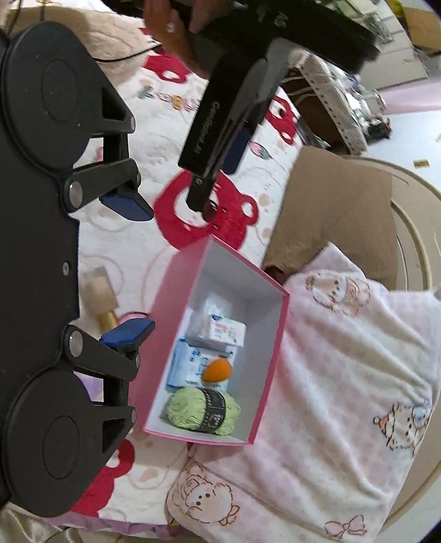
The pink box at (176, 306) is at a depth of 324 mm.
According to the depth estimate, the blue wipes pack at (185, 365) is 382 mm from the camera.
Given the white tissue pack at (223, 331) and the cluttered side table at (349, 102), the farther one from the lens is the cluttered side table.
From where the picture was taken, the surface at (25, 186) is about 44 mm away.
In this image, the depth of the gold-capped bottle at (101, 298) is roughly 332 mm.
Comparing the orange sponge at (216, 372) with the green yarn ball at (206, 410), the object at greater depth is the orange sponge.
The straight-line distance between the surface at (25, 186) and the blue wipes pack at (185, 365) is 377 mm.
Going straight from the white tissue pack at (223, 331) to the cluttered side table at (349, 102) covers 1428 mm.
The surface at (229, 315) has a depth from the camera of 475 mm.
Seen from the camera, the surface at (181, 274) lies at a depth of 359 mm.
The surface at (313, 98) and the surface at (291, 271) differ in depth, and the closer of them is the surface at (291, 271).
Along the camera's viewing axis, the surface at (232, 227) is 531 mm out.
